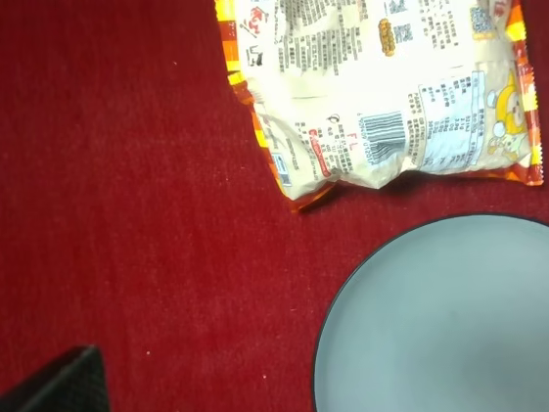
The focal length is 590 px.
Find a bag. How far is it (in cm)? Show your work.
Location: (392, 88)
Endpoints: (249, 106), (533, 76)
Apparent size = √((533 − 249)² + (106 − 76)²) = 286 px
True size ≈ 17.9 cm
Depth = focal length × true size / apparent size = 590 × 17.9 / 286 = 36.9 cm
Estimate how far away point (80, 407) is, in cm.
11.2
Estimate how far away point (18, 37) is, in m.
0.417
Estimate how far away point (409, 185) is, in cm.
40.9
